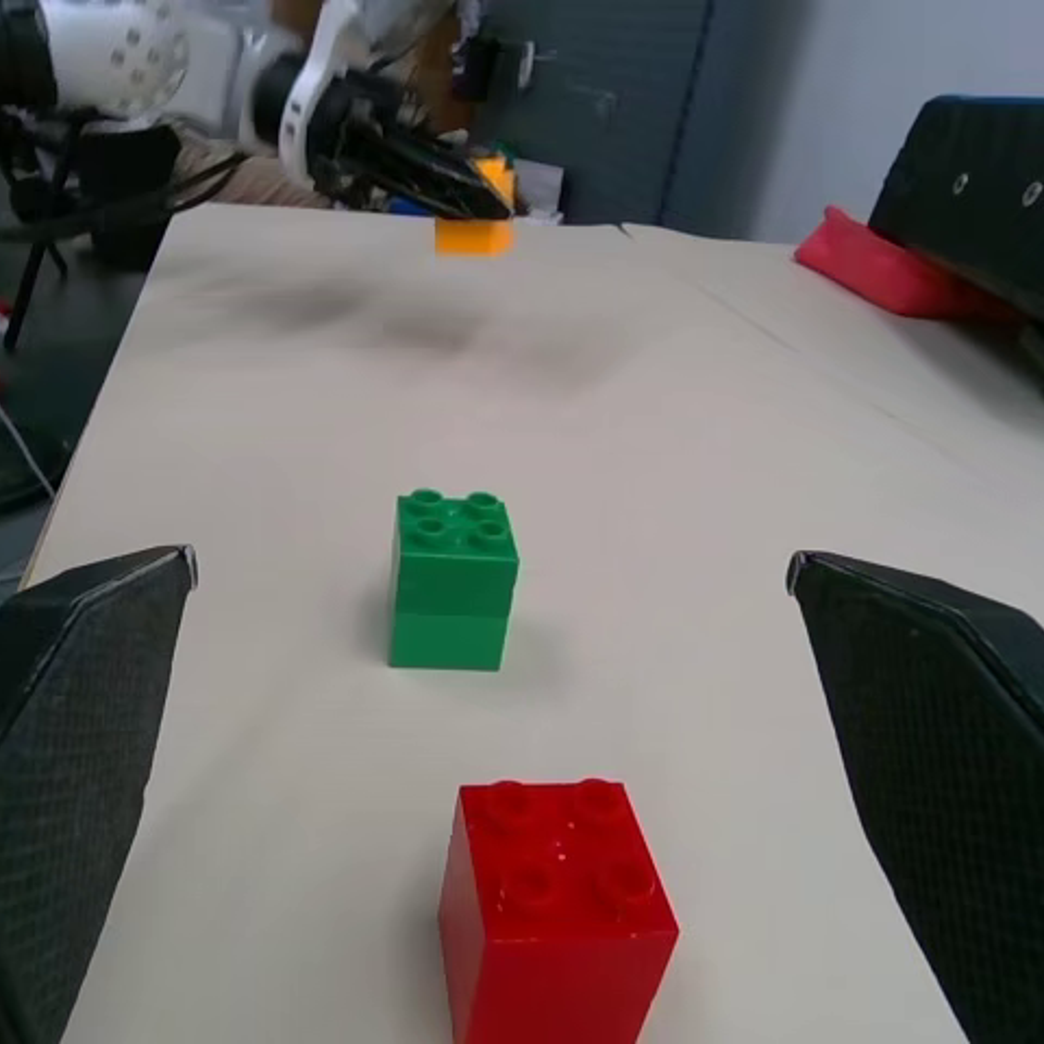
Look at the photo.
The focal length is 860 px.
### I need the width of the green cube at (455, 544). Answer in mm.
32 mm, roughly.

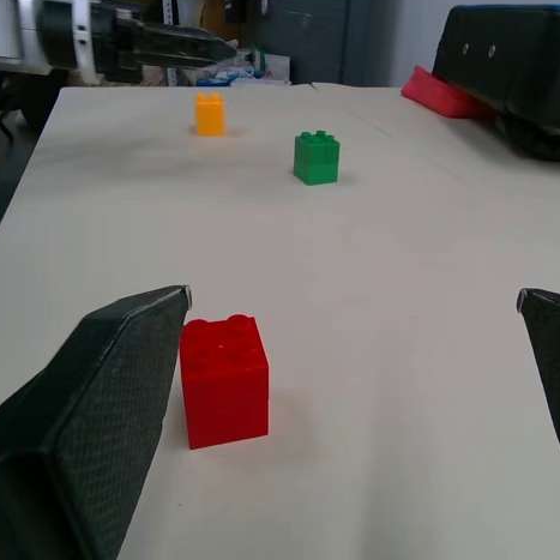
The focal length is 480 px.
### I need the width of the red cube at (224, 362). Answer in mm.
29 mm, roughly.

